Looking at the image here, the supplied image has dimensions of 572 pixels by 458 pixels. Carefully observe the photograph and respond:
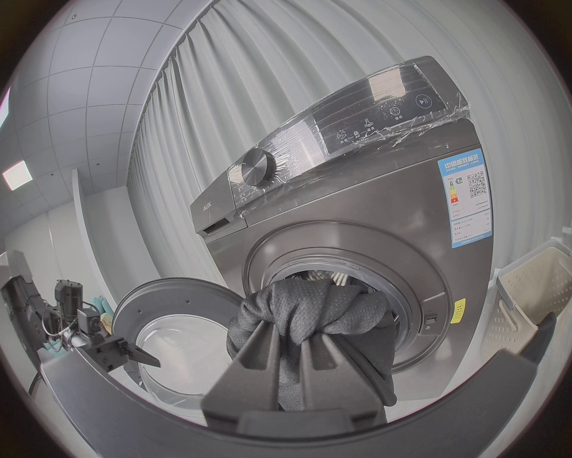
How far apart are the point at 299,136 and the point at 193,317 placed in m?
0.43

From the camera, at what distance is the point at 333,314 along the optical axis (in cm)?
5.8

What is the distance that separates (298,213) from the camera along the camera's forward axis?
9.27 inches

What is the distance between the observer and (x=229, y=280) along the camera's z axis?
1.406 ft

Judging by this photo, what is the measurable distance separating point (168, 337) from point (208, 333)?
104mm

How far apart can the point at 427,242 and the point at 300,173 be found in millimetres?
194

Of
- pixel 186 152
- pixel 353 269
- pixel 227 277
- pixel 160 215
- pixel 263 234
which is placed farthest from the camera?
pixel 160 215

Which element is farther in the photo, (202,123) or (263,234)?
(202,123)

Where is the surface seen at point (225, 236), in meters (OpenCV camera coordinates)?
(-0.144, 0.017, 0.351)

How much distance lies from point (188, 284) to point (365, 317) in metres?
0.38

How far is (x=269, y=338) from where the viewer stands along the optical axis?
0.192 feet

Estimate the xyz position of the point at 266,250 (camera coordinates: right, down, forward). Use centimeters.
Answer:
(-4.2, 4.4, 31.6)

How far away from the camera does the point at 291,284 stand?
0.07 meters

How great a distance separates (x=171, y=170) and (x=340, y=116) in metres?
1.76

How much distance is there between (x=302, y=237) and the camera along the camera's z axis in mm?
260

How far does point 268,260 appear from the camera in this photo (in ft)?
1.06

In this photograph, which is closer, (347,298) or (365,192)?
(347,298)

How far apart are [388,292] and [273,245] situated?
21.8cm

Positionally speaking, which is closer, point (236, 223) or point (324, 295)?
point (324, 295)

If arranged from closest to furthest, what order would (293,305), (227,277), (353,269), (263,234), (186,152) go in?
1. (293,305)
2. (353,269)
3. (263,234)
4. (227,277)
5. (186,152)

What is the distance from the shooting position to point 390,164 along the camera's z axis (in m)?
0.15

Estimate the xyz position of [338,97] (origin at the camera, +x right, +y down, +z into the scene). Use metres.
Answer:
(0.066, -0.168, 0.155)

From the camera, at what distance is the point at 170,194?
144.2 centimetres
